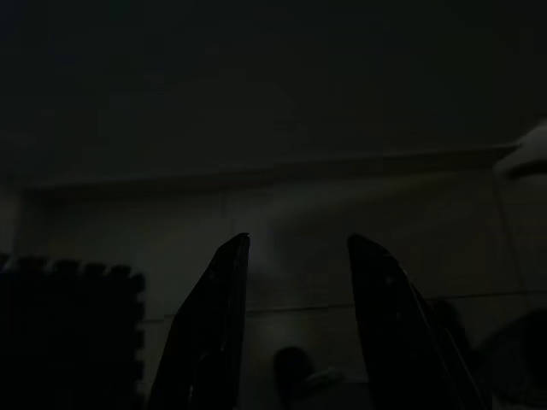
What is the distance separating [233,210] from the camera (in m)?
0.69

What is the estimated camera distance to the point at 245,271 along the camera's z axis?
94 millimetres

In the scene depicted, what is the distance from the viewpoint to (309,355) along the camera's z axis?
1.935 feet

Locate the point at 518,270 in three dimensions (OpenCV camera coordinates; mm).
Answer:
(471, 123, 646)

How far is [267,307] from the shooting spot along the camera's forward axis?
620mm

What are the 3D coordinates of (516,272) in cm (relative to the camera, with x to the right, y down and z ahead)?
(46.8, 12.6, 64.6)

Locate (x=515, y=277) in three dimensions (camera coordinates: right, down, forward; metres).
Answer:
(0.465, 0.136, 0.644)

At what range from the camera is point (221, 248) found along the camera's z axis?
0.316 ft

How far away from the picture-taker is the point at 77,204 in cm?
78.7

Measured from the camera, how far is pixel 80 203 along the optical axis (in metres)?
0.79

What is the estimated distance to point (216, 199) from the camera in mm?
706

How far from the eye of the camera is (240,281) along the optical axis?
0.09 m
